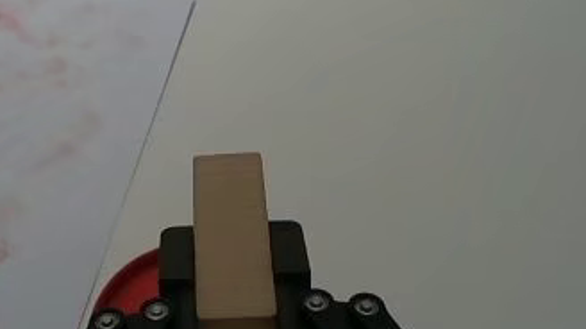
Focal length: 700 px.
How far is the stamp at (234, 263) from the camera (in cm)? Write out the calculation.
Real size ~ 1.7 cm
Endpoints: (193, 266), (272, 262)
Size in pixels = sqrt((272 - 193)**2 + (266 - 262)**2) = 79 px
Distance = focal length * real size / size in pixels = 700 * 1.7 / 79 = 15.1 cm
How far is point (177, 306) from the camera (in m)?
0.149
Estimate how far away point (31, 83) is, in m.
0.297
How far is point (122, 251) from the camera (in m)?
0.240
